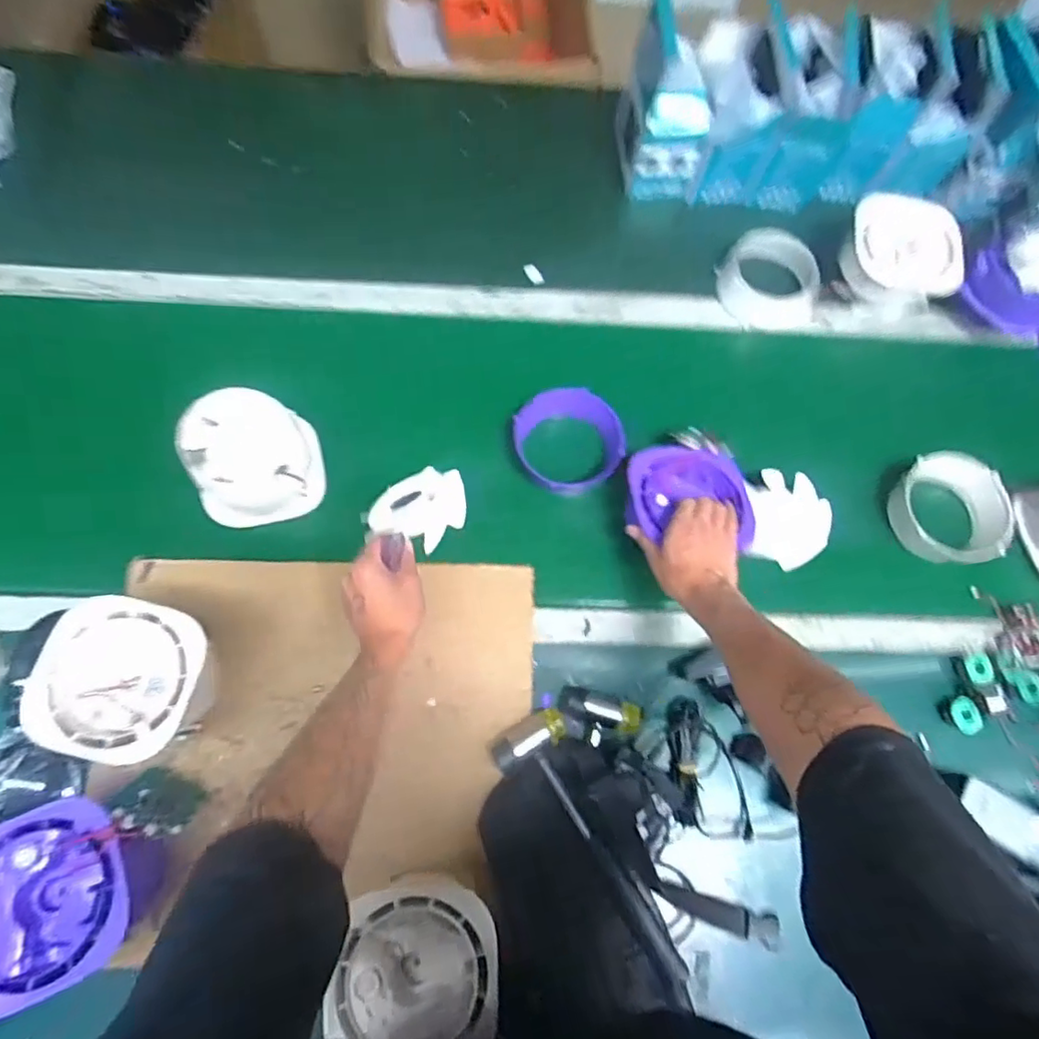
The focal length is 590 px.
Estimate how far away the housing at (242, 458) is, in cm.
68.9
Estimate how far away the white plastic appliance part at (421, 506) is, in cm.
63.1
